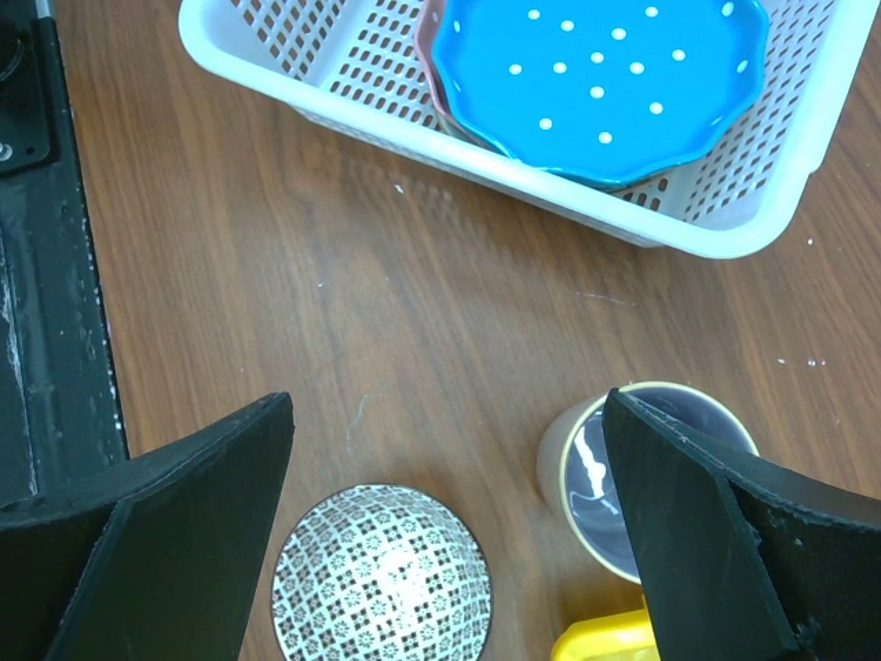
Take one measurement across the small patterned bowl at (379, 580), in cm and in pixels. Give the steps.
True span ≈ 10.9 cm
Edge pixels: (274, 572), (487, 572)
Span in the image = 487 − 274 = 213 px
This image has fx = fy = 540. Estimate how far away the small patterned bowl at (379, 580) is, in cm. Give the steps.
Distance from the camera = focal length × true span ÷ span in the image = 540 × 10.9 ÷ 213 = 27.6 cm
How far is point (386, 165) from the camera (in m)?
0.39
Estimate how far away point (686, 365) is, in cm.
35.0
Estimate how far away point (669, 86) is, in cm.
32.4
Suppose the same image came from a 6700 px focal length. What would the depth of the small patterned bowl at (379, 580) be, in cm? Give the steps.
Distance from the camera = focal length × true span ÷ span in the image = 6700 × 10.9 ÷ 213 = 342.9 cm
